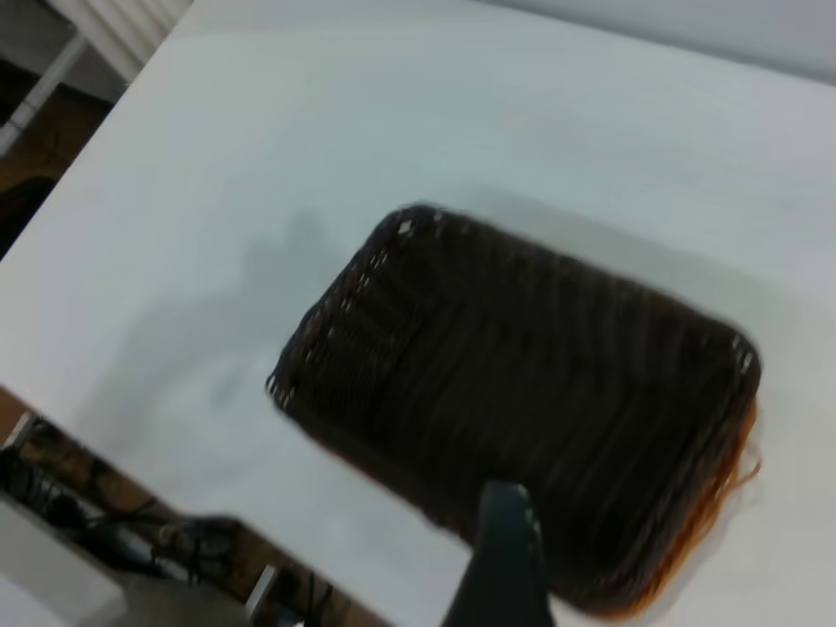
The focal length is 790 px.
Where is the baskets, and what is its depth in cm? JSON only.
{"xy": [523, 391], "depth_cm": 64.0}
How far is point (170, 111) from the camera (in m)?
0.96
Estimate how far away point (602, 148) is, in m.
0.75
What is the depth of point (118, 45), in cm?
111.5
